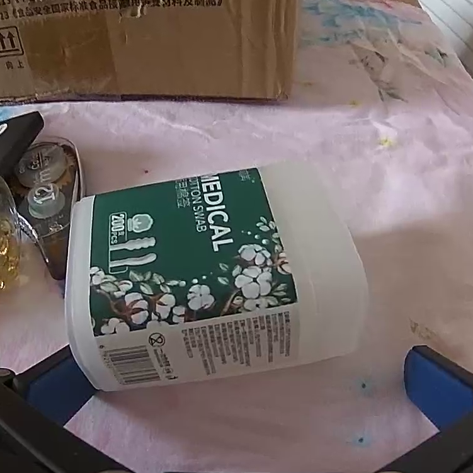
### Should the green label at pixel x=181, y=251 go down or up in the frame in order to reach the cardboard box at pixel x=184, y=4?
up

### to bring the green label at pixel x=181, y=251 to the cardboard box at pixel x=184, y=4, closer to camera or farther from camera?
farther

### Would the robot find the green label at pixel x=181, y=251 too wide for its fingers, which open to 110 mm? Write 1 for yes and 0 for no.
0

